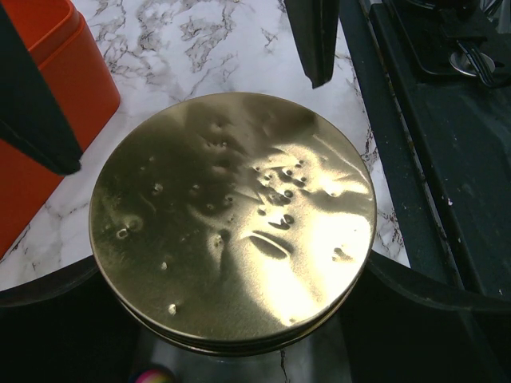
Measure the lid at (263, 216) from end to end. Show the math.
True size ≈ 7.8 cm
Edges: (91, 230), (375, 207)
Apparent size = √((375 - 91)² + (230 - 207)²) = 285 px
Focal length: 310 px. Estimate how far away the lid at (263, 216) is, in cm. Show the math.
Depth = focal length × true size / apparent size = 310 × 7.8 / 285 = 8.5 cm
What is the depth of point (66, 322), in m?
0.074
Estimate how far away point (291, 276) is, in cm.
7.7
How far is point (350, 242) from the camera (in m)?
0.082
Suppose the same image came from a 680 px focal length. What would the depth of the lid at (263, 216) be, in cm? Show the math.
Depth = focal length × true size / apparent size = 680 × 7.8 / 285 = 18.6 cm
